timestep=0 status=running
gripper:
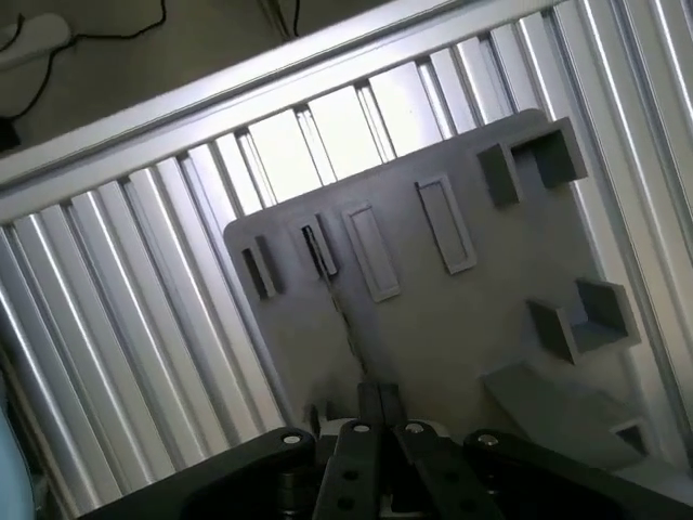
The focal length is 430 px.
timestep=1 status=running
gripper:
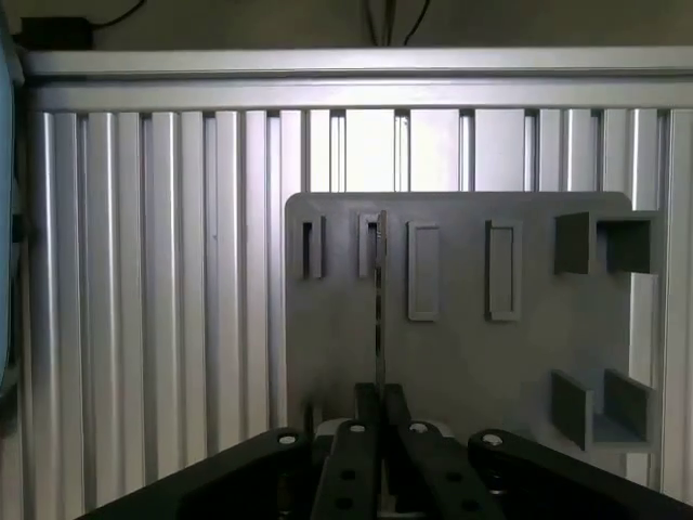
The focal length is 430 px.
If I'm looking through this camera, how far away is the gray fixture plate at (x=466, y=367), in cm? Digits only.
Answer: 25.5
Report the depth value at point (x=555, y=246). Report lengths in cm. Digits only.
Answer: 25.2
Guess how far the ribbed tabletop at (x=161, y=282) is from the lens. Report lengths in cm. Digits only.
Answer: 26.6
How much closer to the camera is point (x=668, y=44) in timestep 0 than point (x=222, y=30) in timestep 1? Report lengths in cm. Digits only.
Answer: 84.9
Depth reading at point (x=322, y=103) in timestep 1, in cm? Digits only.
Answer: 26.0
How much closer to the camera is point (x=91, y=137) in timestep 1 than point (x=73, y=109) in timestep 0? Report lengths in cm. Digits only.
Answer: 83.5
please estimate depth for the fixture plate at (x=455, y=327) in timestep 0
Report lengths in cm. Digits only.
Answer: 26.1
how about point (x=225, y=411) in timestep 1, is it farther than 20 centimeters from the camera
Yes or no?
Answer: yes
